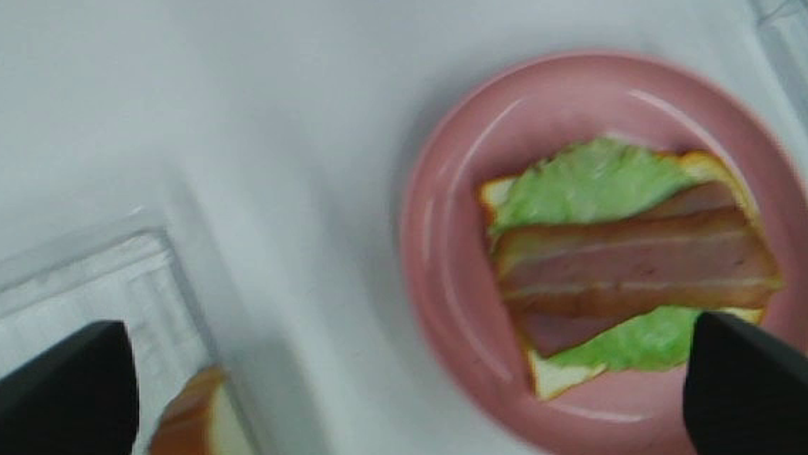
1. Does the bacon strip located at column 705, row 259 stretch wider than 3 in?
no
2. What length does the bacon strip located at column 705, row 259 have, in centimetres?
approx. 13 cm
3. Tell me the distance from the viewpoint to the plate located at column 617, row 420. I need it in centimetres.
approx. 35 cm
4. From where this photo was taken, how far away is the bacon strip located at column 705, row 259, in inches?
approx. 13 in
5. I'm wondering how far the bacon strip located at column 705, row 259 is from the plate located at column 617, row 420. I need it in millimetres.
approx. 91 mm
